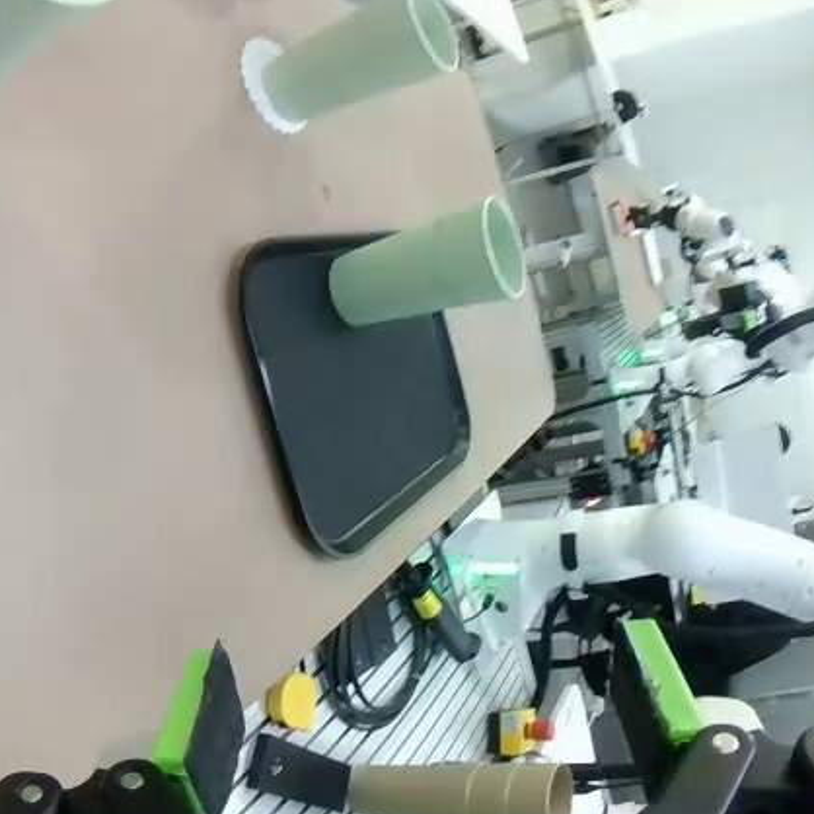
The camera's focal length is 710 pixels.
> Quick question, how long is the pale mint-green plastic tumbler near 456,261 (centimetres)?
17.1 cm, roughly.
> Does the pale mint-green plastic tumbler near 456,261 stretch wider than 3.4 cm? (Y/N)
Y.
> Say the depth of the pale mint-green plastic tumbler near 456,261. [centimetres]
Its depth is about 55.0 cm.
